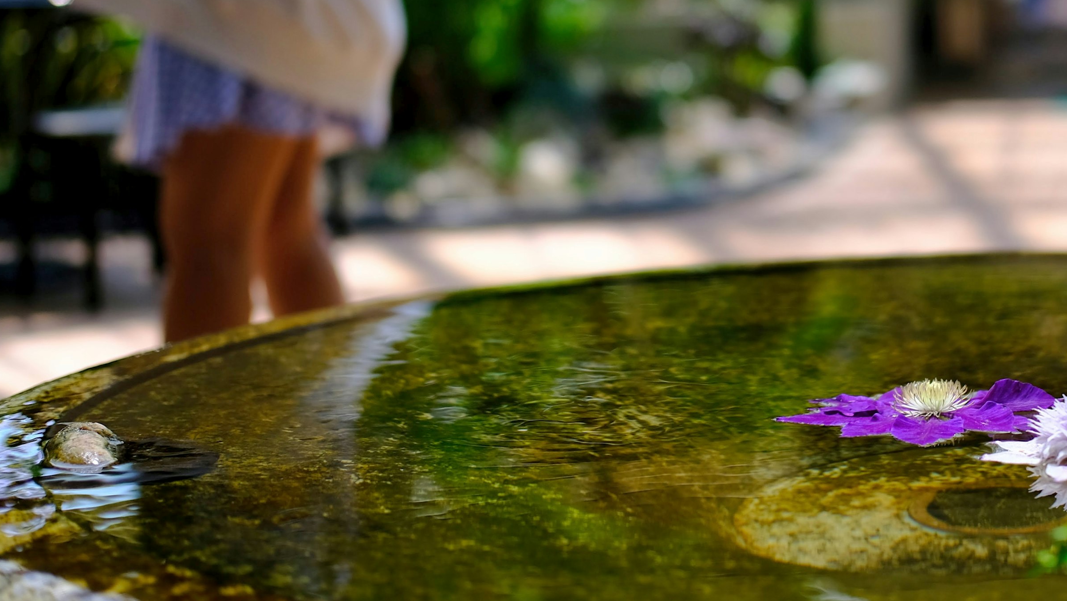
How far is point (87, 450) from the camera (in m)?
0.96
